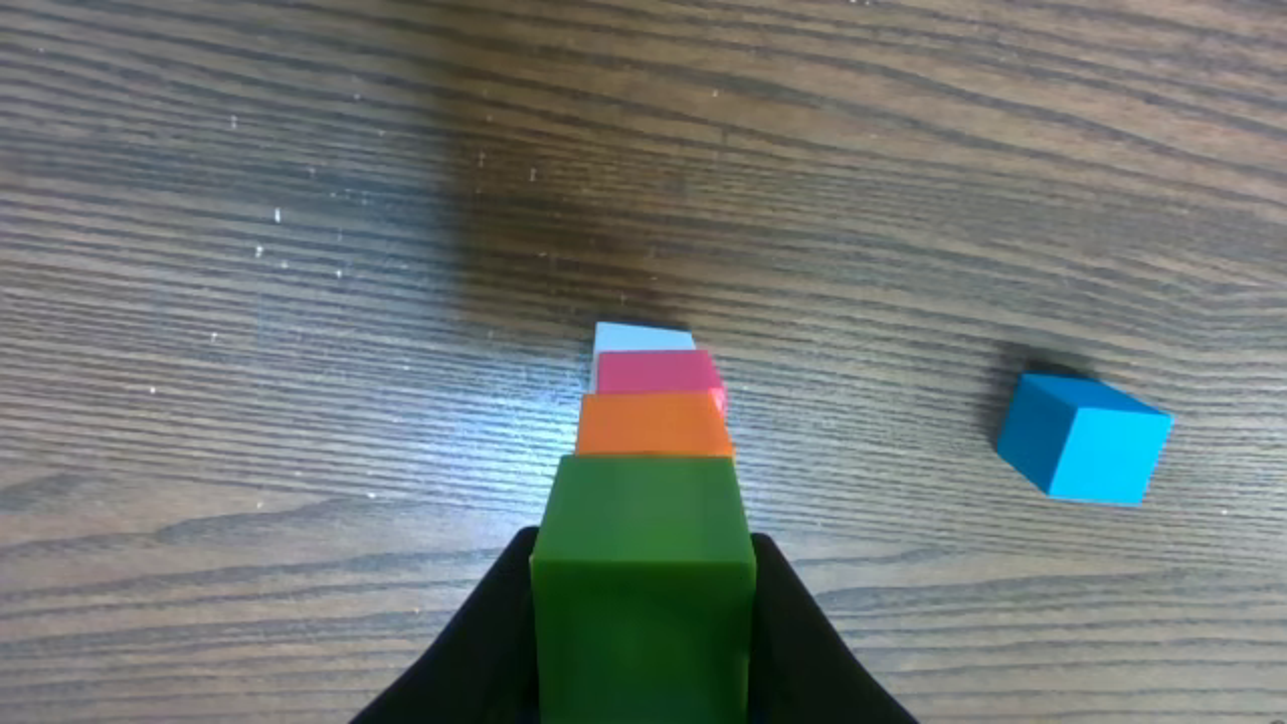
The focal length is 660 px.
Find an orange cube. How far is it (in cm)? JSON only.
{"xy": [658, 423], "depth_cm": 11.3}
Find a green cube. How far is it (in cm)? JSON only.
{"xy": [640, 556], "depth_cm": 7.6}
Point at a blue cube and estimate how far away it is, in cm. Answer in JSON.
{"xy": [1082, 435], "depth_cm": 16.7}
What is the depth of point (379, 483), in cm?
19.1
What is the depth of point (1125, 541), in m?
0.209
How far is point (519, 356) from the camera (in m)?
0.182
